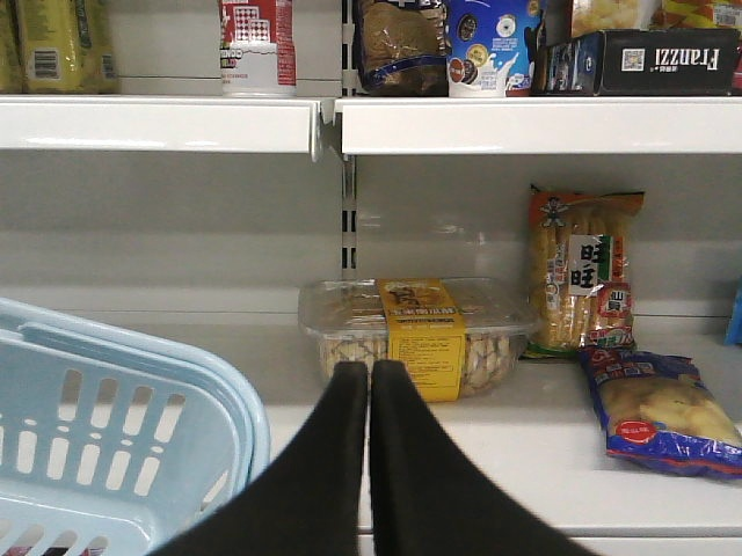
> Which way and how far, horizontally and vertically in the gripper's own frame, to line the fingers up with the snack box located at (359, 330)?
0.5 cm to the left / 18.3 cm down
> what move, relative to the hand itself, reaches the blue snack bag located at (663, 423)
24.3 cm to the right / 22.3 cm down / 29.1 cm forward
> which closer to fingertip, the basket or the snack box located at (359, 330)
The basket
